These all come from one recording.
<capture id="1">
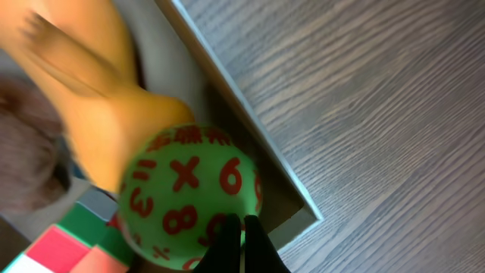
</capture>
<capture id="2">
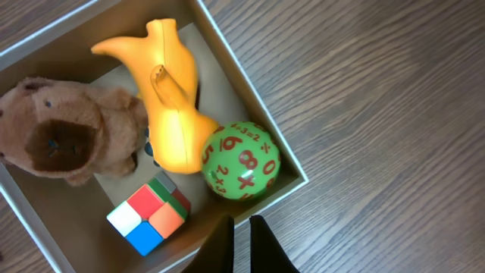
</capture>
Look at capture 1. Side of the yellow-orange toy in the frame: left.
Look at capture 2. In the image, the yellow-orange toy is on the left.
